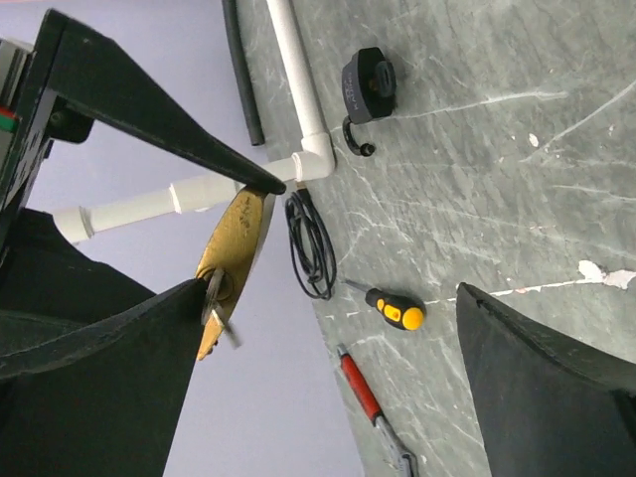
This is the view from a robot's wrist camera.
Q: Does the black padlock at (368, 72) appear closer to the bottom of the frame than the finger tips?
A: No.
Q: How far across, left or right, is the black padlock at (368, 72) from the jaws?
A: About 2.0 centimeters right, I think.
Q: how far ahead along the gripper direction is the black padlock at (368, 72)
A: Still 24.8 centimeters.
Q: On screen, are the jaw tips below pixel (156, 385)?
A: No.
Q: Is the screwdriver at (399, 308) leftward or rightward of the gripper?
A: The answer is right.
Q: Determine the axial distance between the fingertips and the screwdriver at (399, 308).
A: 12.4 centimeters more.
